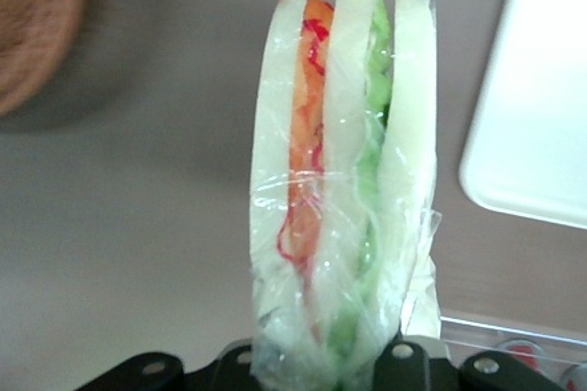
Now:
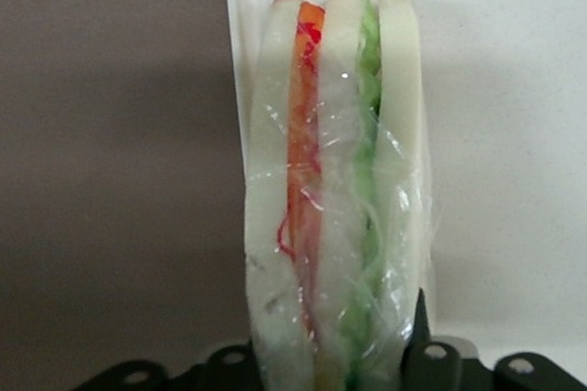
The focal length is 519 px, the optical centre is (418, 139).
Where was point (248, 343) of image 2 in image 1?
on the gripper
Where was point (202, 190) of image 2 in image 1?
[453, 64]
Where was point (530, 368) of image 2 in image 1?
on the gripper
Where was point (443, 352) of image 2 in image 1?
on the gripper
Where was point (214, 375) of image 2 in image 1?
on the gripper
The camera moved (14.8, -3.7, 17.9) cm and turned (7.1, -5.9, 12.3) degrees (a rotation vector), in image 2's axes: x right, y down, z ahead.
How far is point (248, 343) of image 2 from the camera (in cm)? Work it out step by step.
Match in image 1: it moves with the camera, so can't triangulate
Depth ≈ 12.0 cm
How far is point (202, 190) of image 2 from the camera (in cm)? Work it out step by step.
Match in image 1: (453, 64)
Lens distortion: small
Corrected for the turn = (453, 64) rotated by (-7.1, 5.9, -12.3) degrees = (496, 116)
Shift in x = 496 − 202 = 294 px
Pixels from centre = 496 − 418 = 78 px
Depth = (focal length × move right − pixels from centre × move ahead) / shift = (519 × 14.8 − 78 × 17.9) / 294 = (7681.2 − 1396.2) / 294 = 6285 / 294 = 21.4 cm
